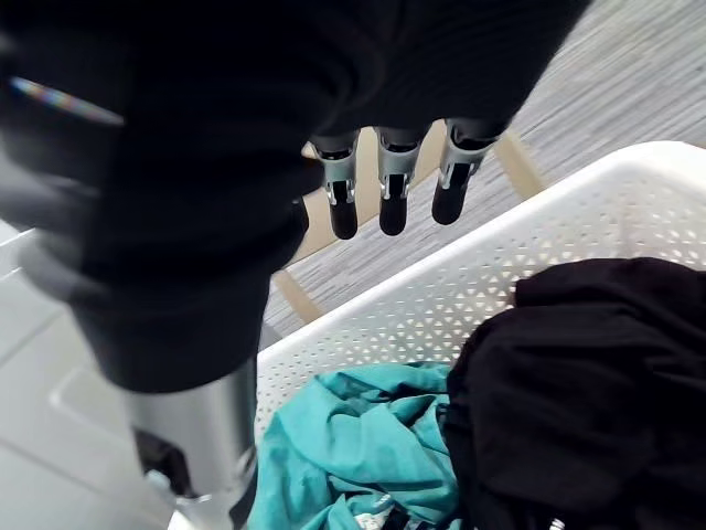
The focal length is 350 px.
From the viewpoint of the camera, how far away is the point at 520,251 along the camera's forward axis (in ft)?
0.87

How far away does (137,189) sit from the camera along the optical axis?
48 mm

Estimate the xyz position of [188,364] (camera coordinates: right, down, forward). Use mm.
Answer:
(-28, 16, 65)

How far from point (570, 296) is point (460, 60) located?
8.57 inches

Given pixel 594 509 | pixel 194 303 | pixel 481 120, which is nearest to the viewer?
pixel 194 303

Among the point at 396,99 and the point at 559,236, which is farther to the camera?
the point at 559,236

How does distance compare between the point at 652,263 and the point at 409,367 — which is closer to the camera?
the point at 652,263

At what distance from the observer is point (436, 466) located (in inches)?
9.04

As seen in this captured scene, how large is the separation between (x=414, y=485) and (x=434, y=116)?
0.743ft

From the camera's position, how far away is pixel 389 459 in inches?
9.42

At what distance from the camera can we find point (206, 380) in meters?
0.07

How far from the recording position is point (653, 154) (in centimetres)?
22.0

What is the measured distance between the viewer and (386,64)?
6.3 centimetres

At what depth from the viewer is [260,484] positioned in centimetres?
25.7

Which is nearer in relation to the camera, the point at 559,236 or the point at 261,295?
the point at 261,295

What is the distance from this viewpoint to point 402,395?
0.960 ft

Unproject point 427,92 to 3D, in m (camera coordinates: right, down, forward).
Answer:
(0.020, -0.041, 0.076)

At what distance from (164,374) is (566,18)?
0.331ft

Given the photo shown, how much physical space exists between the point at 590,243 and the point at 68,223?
30.4 centimetres

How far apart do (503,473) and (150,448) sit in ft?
0.62

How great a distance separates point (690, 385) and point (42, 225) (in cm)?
26.3

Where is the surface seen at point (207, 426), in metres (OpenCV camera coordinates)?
(-0.027, 0.031, 0.074)

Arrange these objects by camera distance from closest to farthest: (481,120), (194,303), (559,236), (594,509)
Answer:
(194,303) → (481,120) → (594,509) → (559,236)
